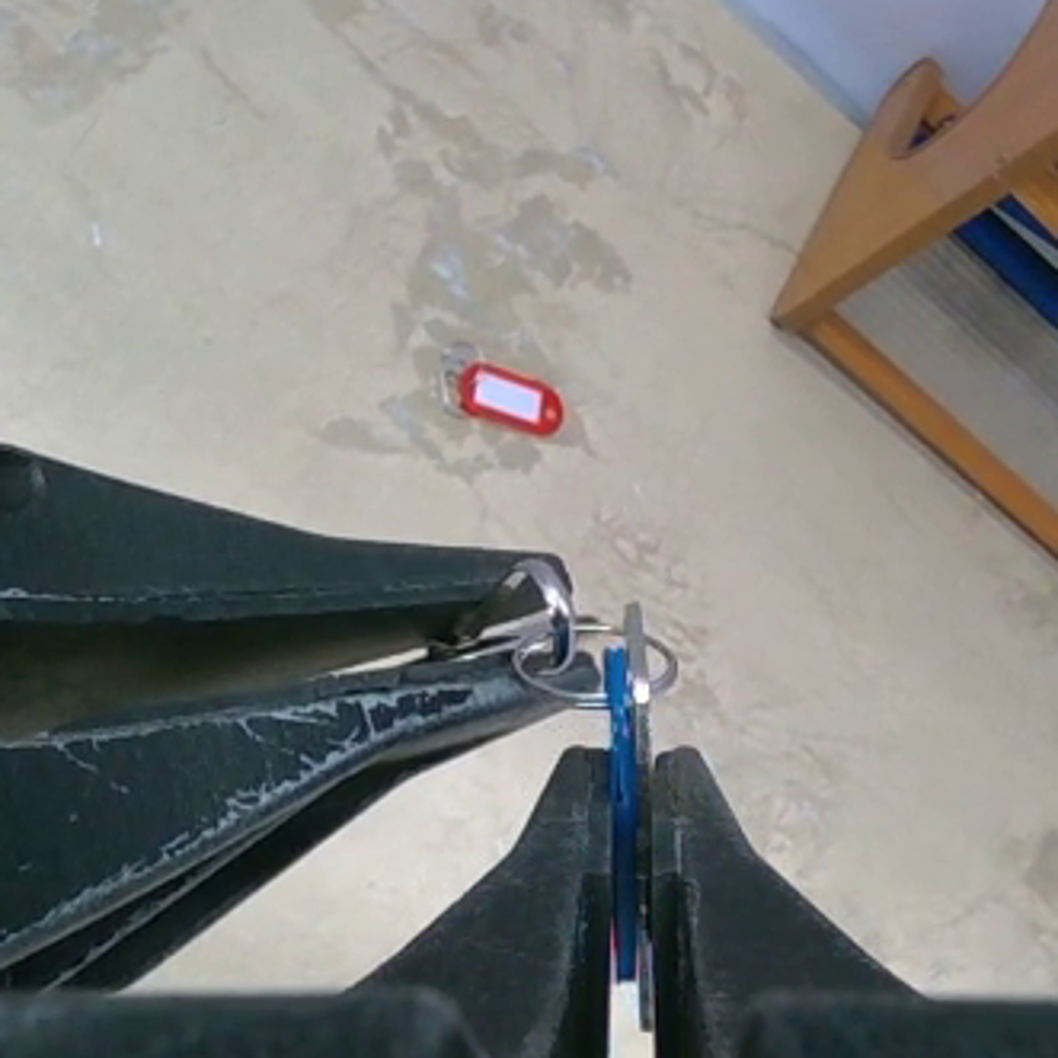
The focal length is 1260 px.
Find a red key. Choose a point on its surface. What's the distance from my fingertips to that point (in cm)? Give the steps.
Where the fingertips would meet: at (634, 773), depth ≈ 15.0 cm
Red key: at (503, 394), depth ≈ 52.4 cm
Ahead = object depth - fingertip depth = 52.4 - 15.0 = 37.4 cm
Right of the fingertips ≈ -5.8 cm
Down from the fingertips ≈ -11.8 cm
Straight-line distance = √(ahead² + right² + down²) = √(37.4² + (-5.8)² + (-11.8)²) = 39.6 cm
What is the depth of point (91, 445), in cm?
44.3
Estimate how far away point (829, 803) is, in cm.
56.6
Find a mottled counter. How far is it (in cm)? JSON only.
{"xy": [84, 46], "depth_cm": 47.3}
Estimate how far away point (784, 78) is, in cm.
65.5
